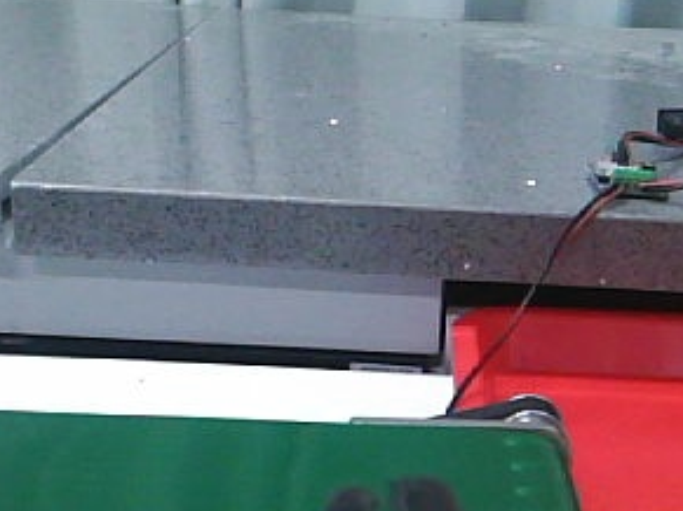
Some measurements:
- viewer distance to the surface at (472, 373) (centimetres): 52.5
